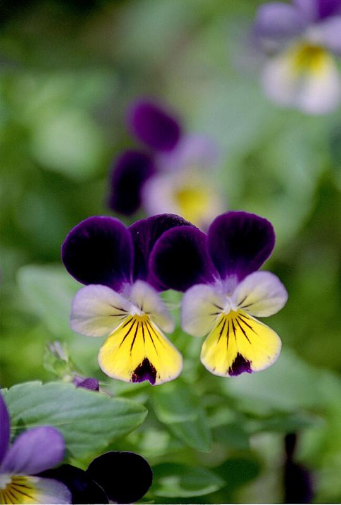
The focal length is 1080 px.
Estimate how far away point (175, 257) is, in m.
0.186
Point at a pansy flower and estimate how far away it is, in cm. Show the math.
Position in the image: (122, 296)
Opposite edges: (102, 216), (144, 379)
Span in the image = sqrt((144 - 102)**2 + (379 - 216)**2) = 168 px
Physical span ~ 3.0 cm
Distance from the camera = focal length * physical span / span in the image = 1080 * 3.0 / 168 = 19.3 cm
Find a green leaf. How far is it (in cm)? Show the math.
Position in the image: (182, 415)
Opposite edges: (162, 386), (208, 451)
Span in the image = sqrt((208 - 162)**2 + (451 - 386)**2) = 80 px
Physical span ~ 1.6 cm
Distance from the camera = focal length * physical span / span in the image = 1080 * 1.6 / 80 = 21.6 cm
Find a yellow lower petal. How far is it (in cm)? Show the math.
Position in the image: (139, 353)
Opposite edges: (103, 344), (182, 363)
Span in the image = sqrt((182 - 103)**2 + (363 - 344)**2) = 81 px
Physical span ~ 1.4 cm
Distance from the camera = focal length * physical span / span in the image = 1080 * 1.4 / 81 = 18.7 cm
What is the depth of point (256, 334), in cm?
19.0
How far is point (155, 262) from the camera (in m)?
0.187
